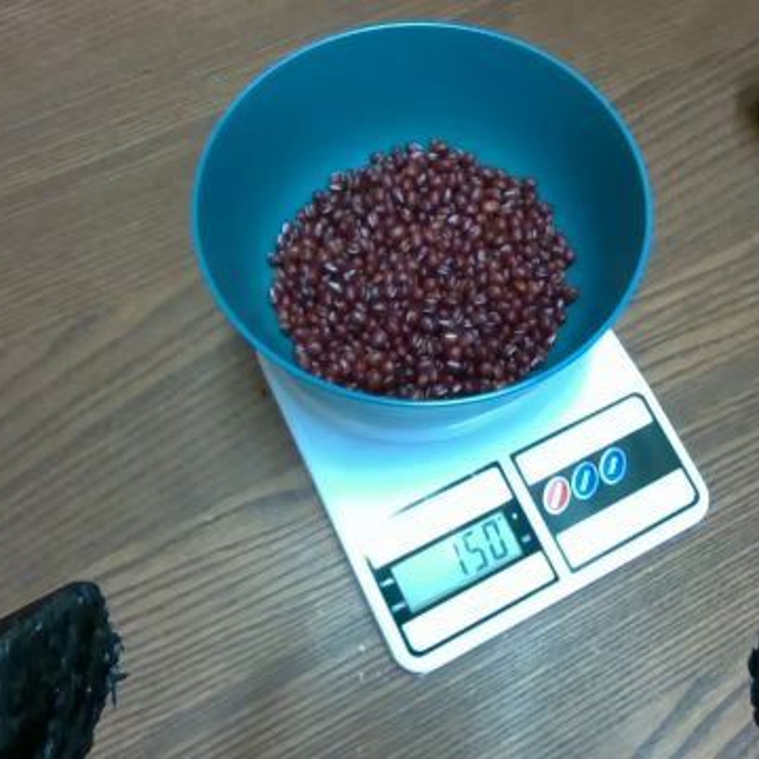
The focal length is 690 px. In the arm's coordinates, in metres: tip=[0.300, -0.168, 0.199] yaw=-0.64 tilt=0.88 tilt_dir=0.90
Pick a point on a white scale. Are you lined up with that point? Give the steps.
White scale: at (485, 517)
Spot straight below the gripper: (425, 663)
Offset right in the picture ≈ 0.024 m
Offset up in the picture ≈ 0.058 m
Picture right, in the arm's axes = (cos(yaw), sin(yaw)) = (cos(-0.64), sin(-0.64)) = (0.802, -0.597)
Picture up, in the arm's axes = (-sin(yaw), cos(yaw)) = (0.597, 0.802)
Move = offset right · picture right + offset up · picture up = 0.024 · (0.802, -0.597) + 0.058 · (0.597, 0.802) = (0.054, 0.032) m
Target = tip + move = (0.300, -0.168) + (0.054, 0.032) = (0.354, -0.136) m
Length of the move = √(0.054² + 0.032²) = 0.063 m
Lined up (within 0.02 m)? 0.063 ≥ 0.02, so no
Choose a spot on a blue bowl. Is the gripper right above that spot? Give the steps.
Blue bowl: at (393, 85)
Spot straight below the gripper: (425, 663)
Offset right in the picture ≈ -0.020 m
Offset up in the picture ≈ 0.229 m
Picture right, in the arm's axes = (cos(yaw), sin(yaw)) = (cos(-0.64), sin(-0.64)) = (0.802, -0.597)
Picture up, in the arm's axes = (-sin(yaw), cos(yaw)) = (0.597, 0.802)
Move = offset right · picture right + offset up · picture up = -0.020 · (0.802, -0.597) + 0.229 · (0.597, 0.802) = (0.121, 0.196) m
Target = tip + move = (0.300, -0.168) + (0.121, 0.196) = (0.421, 0.028) m
Length of the move = √(0.121² + 0.196²) = 0.230 m
Lined up (within 0.02 m)? 0.230 ≥ 0.02, so no
